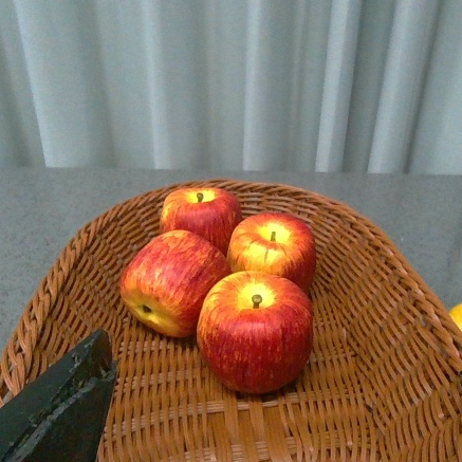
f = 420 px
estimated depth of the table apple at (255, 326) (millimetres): 226
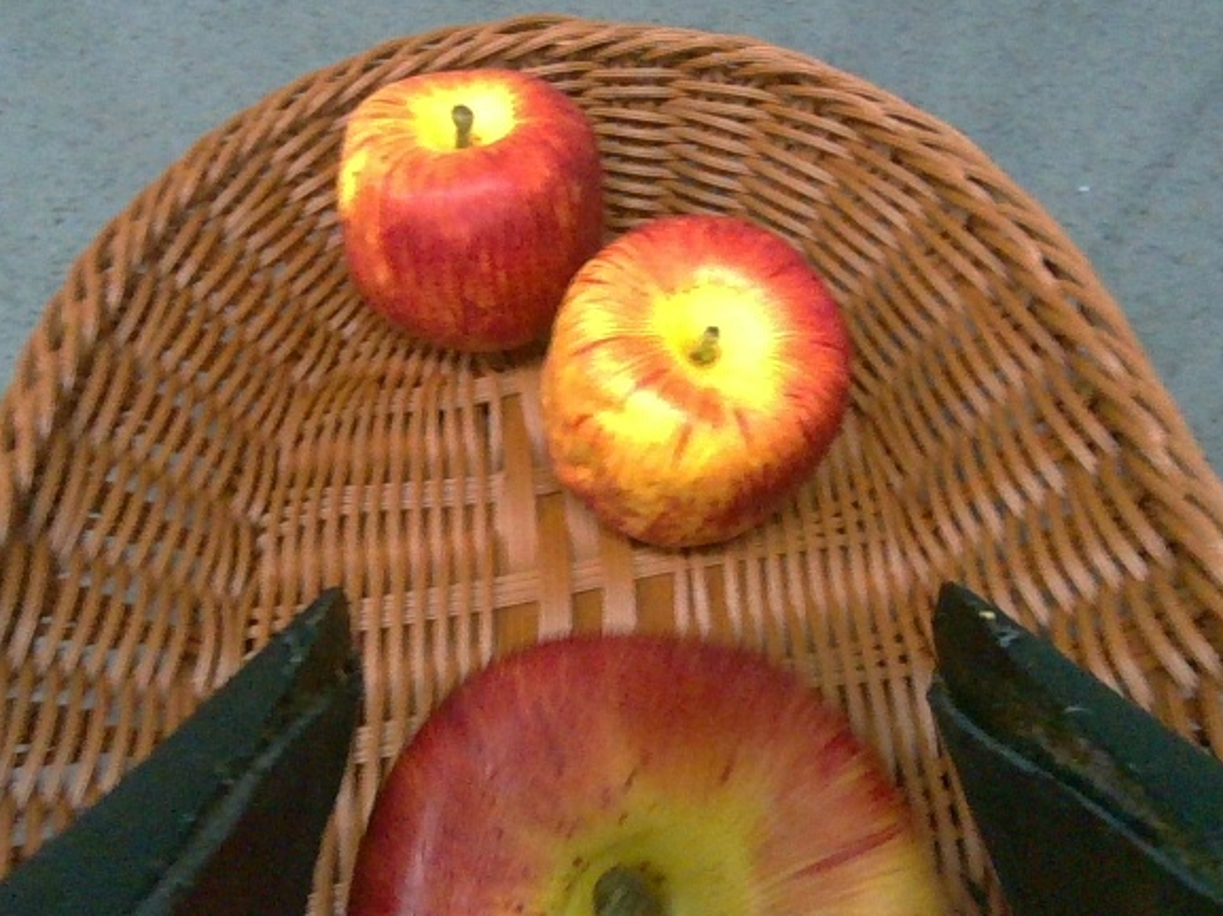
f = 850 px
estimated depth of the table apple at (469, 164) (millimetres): 195
